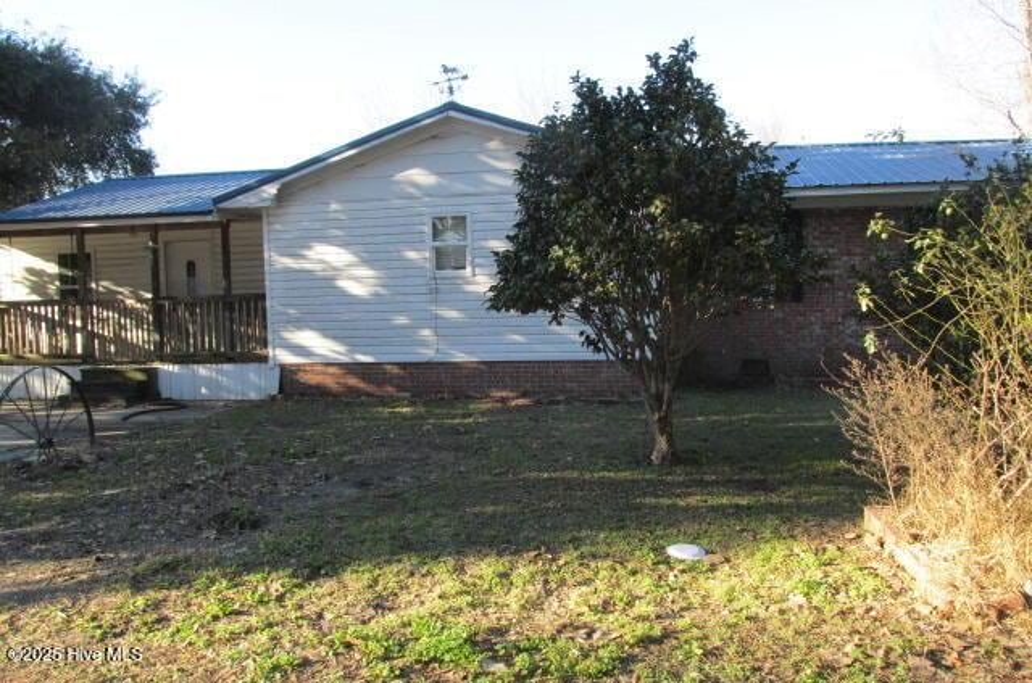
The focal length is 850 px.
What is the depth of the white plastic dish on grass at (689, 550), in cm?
524.6
